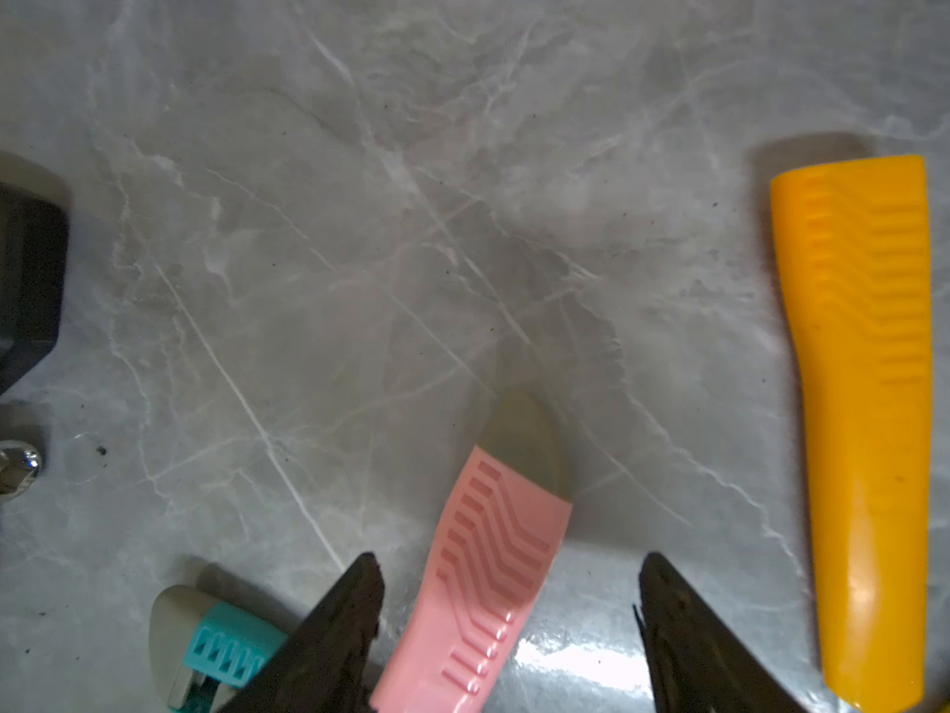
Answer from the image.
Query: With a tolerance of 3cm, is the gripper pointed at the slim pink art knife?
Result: yep
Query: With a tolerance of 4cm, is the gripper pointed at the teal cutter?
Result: nope
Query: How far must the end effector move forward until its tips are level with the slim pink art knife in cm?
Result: Roughly 1.1cm ahead of the tips.
